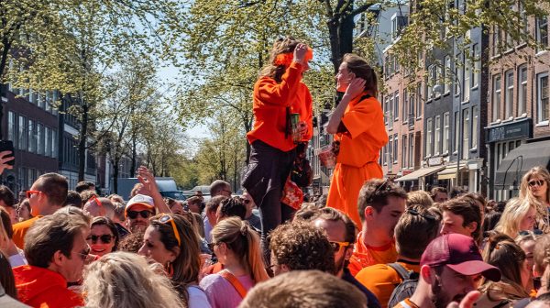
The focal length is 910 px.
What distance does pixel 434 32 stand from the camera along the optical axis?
18047 mm

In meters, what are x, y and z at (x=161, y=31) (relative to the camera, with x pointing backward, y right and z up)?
(-22.25, -2.76, 2.98)

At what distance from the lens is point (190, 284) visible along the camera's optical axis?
5254 millimetres

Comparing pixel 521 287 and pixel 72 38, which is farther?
pixel 72 38

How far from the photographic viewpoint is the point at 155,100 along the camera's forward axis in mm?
56812

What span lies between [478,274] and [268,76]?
12.7 feet

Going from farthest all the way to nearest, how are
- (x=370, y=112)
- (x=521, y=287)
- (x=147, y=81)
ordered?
(x=147, y=81) > (x=370, y=112) > (x=521, y=287)

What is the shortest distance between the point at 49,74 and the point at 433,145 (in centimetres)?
2781

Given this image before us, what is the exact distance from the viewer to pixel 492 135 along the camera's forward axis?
3984 cm

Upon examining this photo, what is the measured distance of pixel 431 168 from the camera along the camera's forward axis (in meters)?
49.6

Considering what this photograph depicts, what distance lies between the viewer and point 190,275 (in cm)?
535

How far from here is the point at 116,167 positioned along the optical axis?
69.4 m

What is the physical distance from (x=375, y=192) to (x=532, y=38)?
12377mm

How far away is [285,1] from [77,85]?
10347 mm

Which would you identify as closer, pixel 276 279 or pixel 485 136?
pixel 276 279

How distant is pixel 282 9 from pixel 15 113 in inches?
1511

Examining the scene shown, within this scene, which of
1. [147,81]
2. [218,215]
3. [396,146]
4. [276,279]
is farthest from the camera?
[396,146]

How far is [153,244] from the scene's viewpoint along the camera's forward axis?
5.48m

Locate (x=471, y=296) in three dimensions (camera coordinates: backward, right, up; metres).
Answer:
(-2.86, 0.61, -0.45)

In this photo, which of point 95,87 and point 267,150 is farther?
point 95,87

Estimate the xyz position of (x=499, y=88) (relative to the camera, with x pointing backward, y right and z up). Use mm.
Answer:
(-38969, 9557, 2795)

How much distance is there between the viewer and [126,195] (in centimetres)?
4659

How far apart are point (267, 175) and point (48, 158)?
6275 centimetres
